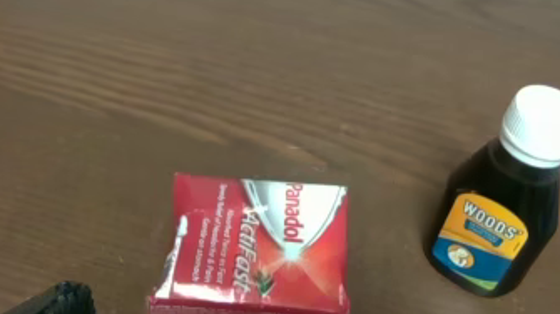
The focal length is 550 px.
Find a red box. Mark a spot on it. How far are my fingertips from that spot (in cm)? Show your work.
Where the fingertips would meet: at (336, 309), depth ≈ 9.5 cm
Red box: at (254, 271), depth ≈ 23.4 cm
Ahead = object depth - fingertip depth = 23.4 - 9.5 = 13.9 cm
Right of the fingertips ≈ -3.6 cm
Down from the fingertips ≈ 3.3 cm
Straight-line distance = √(ahead² + right² + down²) = √(13.9² + (-3.6)² + 3.3²) = 14.7 cm
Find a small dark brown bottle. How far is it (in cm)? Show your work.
Location: (495, 229)
Edges: (469, 158), (557, 221)
Size in the image = √((557 - 469)² + (221 - 158)²) = 108 px
True size ≈ 4.8 cm
Depth = focal length · true size / size in the image = 550 · 4.8 / 108 = 24.4 cm
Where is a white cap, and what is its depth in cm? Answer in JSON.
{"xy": [544, 124], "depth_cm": 21.4}
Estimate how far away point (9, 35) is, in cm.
38.1
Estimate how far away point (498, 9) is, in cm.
51.7
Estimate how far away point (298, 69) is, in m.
0.400
